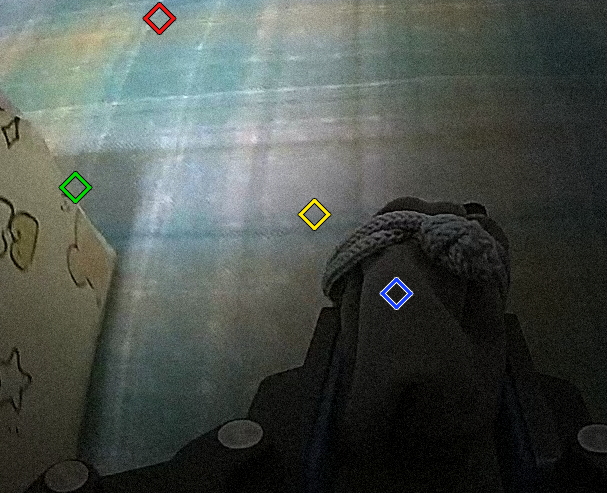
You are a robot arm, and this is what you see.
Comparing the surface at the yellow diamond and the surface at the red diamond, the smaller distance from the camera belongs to the surface at the yellow diamond.
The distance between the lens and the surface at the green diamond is 19.1cm.
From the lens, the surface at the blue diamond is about 10.0cm away.
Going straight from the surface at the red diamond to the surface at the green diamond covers 9.8cm.
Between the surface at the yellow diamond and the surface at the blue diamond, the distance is 7.3cm.
